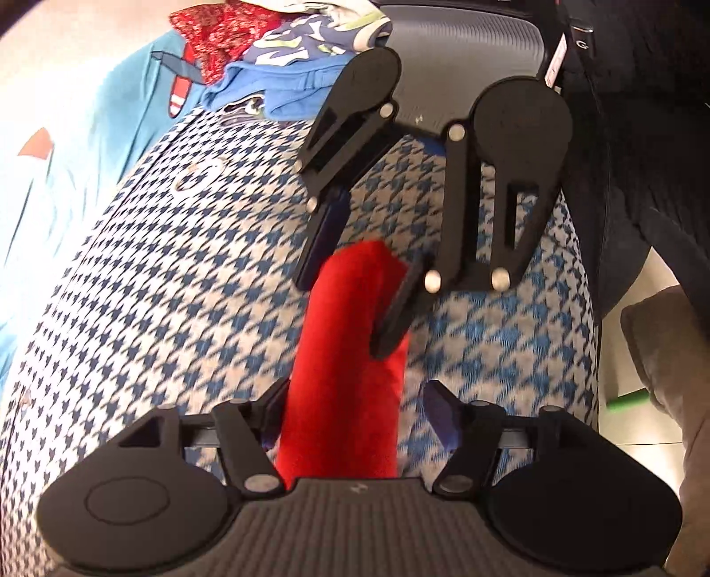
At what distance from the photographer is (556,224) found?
0.602ft

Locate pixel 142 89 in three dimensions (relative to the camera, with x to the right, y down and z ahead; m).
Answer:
(-0.318, -0.317, 0.324)

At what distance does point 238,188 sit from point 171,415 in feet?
0.705

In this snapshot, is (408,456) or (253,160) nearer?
(408,456)

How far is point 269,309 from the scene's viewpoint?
0.603 feet

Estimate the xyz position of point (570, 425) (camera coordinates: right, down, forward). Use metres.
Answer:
(0.058, 0.033, 0.071)

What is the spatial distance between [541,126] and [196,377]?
7.71 inches

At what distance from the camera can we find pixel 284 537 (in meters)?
0.044

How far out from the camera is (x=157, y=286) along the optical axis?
20.9cm

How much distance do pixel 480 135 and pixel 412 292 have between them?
0.056 metres

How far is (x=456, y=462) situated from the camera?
65 mm

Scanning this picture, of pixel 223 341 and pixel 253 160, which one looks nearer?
pixel 223 341

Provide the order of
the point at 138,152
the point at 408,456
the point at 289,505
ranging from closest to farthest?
the point at 289,505, the point at 408,456, the point at 138,152

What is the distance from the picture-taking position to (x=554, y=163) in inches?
2.61

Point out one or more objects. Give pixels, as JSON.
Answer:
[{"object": "dark suitcase", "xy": [466, 58]}]

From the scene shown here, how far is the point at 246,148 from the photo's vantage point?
0.277m

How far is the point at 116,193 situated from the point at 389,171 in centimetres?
32.8

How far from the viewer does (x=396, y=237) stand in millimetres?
194
